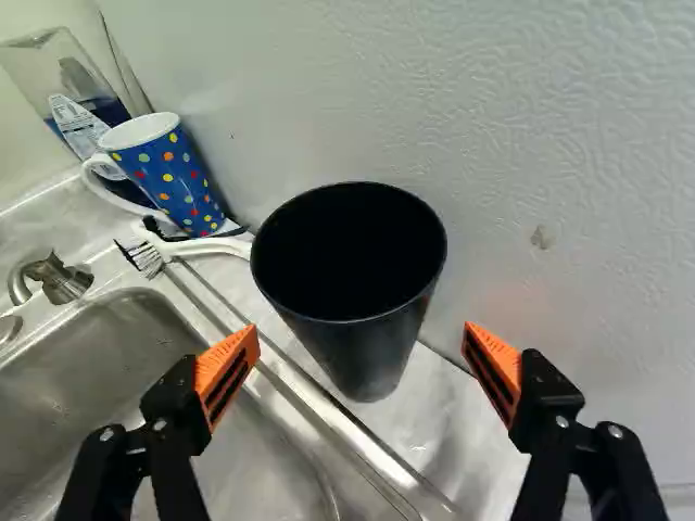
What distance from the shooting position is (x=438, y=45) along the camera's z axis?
0.322 ft

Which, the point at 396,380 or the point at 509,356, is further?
the point at 396,380

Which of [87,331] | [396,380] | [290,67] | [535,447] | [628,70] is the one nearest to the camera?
[628,70]

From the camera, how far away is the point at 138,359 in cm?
37.7

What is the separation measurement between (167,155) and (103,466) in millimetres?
308

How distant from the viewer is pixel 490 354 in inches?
5.55

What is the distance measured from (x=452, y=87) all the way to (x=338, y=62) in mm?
63

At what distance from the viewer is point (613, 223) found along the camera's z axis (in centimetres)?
9.7

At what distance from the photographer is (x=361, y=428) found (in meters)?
0.214

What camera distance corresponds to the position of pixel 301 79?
153 mm

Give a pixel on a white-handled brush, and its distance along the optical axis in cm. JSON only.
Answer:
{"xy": [212, 248], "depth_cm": 33.7}

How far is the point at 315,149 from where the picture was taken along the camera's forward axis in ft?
0.605

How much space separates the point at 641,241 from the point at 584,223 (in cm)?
1.9

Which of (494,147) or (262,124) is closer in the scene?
(494,147)

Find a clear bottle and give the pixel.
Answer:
(71, 93)

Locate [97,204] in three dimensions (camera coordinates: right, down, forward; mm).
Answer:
(-386, -98, 376)

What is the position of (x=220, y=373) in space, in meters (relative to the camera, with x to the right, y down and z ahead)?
(-0.069, 0.053, 0.131)

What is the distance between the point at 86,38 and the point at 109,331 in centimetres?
36.6

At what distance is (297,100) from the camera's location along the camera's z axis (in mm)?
166
